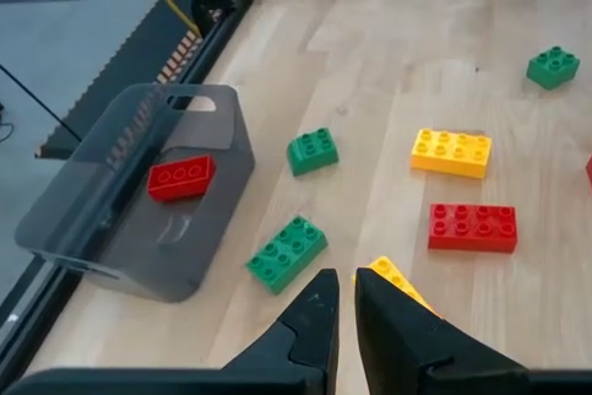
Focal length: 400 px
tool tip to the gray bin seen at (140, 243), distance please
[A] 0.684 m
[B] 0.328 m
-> [B] 0.328 m
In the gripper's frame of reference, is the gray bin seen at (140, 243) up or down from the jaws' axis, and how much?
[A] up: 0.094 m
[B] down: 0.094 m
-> [B] down: 0.094 m
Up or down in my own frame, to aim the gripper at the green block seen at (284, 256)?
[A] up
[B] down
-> [B] down
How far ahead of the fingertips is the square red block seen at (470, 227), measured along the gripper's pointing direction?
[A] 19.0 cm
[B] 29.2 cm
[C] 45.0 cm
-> [A] 19.0 cm
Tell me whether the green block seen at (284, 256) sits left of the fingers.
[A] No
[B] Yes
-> [B] Yes
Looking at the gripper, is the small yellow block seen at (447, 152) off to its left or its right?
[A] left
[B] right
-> [B] right
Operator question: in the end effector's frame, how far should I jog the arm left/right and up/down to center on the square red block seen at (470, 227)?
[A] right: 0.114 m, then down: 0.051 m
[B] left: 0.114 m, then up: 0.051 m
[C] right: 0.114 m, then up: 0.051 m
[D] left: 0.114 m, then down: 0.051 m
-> [A] right: 0.114 m, then down: 0.051 m
